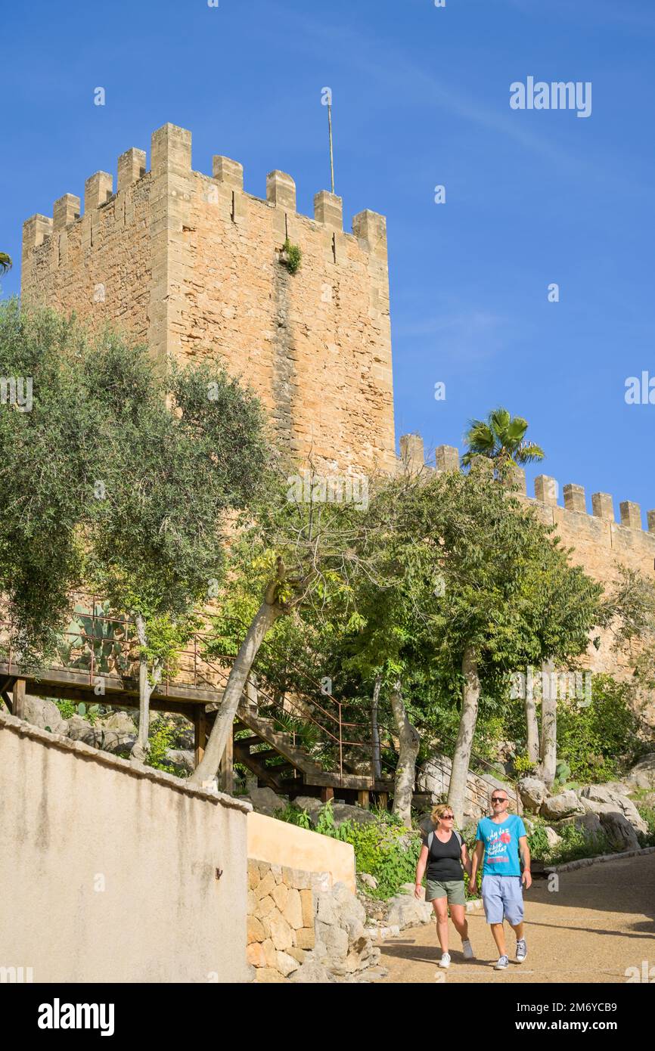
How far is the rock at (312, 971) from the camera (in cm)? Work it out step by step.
Opposite edges: (288, 978), (335, 978)
Physical size ≈ 37.0 cm
Apparent size = 335 - 288 = 47 px
Focal length ≈ 1220 px
Distance from the camera = focal length · physical size / apparent size = 1220 · 37.0 / 47 = 960.4 cm
